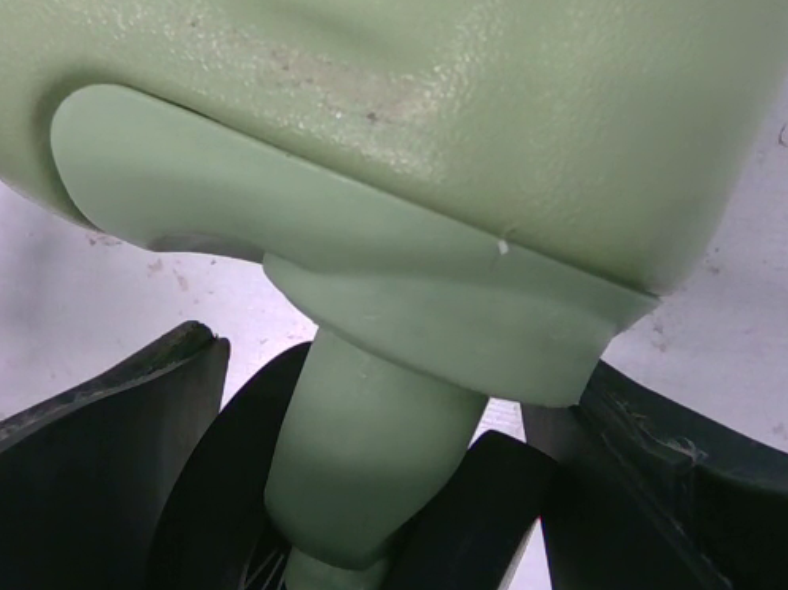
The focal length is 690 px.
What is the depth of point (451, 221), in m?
0.069
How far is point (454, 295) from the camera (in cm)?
7.3
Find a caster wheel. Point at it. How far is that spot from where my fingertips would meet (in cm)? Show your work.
Where the fingertips would meet: pixel (367, 337), depth ≈ 14.9 cm
Caster wheel: pixel (444, 579), depth ≈ 8.8 cm
Forward = object depth - fingertip depth = 8.8 - 14.9 = -6.1 cm
Right of the fingertips ≈ 1.1 cm
Down from the fingertips ≈ 2.4 cm
Distance = √(forward² + right² + down²) = √((-6.1)² + 1.1² + 2.4²) = 6.6 cm
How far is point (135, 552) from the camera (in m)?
0.094
